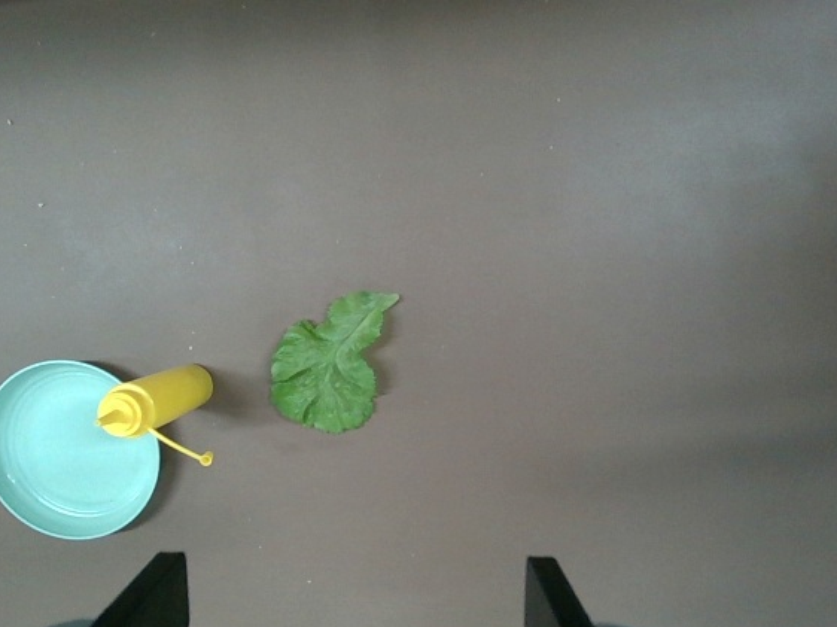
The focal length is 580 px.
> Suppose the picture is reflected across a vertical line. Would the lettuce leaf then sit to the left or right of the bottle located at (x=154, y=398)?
Left
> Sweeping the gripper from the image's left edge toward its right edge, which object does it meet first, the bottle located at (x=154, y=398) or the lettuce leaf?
The bottle
